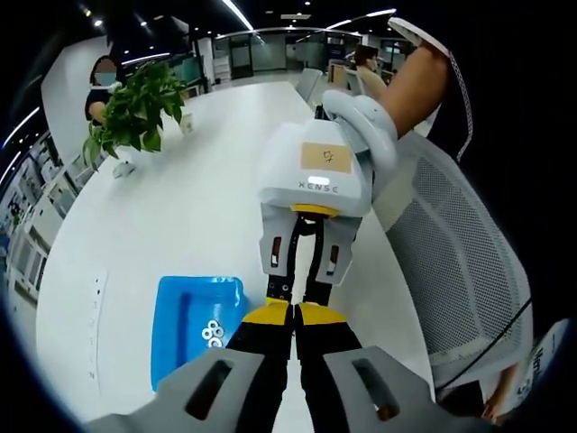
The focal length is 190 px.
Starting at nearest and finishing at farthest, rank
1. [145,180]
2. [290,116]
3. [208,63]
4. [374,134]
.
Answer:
[374,134] → [145,180] → [290,116] → [208,63]

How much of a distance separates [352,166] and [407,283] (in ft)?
1.05

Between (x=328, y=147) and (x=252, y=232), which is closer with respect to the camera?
(x=328, y=147)

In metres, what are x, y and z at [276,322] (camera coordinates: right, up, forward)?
(-0.007, -0.051, 0.082)

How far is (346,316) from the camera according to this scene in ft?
0.74

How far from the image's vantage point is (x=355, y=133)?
0.10m

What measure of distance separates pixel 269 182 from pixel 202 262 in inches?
9.66

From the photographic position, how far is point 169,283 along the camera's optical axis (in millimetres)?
209

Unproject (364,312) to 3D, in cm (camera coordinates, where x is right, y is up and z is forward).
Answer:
(10.1, -13.1, 22.5)

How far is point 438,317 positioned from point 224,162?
580 mm

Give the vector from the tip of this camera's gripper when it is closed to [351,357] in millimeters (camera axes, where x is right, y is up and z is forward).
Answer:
(17, 10, -65)

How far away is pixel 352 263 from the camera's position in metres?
0.28

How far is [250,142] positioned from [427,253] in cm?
54.1

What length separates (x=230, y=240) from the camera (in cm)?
31.0

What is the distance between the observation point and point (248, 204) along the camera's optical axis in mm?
364

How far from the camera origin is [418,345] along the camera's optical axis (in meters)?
0.18

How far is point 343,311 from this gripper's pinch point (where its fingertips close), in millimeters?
149

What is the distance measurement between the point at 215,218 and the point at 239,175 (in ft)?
0.44

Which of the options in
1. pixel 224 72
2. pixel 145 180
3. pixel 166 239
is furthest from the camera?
pixel 224 72

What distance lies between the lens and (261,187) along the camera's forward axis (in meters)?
0.10

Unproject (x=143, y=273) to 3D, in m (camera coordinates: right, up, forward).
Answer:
(-0.271, -0.103, 0.260)

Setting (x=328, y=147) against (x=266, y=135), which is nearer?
(x=328, y=147)

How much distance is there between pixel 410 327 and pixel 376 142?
0.847ft

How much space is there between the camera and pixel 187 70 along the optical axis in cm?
108.2

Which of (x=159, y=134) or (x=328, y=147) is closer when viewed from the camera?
(x=328, y=147)

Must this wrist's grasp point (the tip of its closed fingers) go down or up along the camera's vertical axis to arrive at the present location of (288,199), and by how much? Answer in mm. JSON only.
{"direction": "up", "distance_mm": 68}

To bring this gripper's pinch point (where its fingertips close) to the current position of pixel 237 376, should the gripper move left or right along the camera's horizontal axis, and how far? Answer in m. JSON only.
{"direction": "left", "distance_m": 0.020}
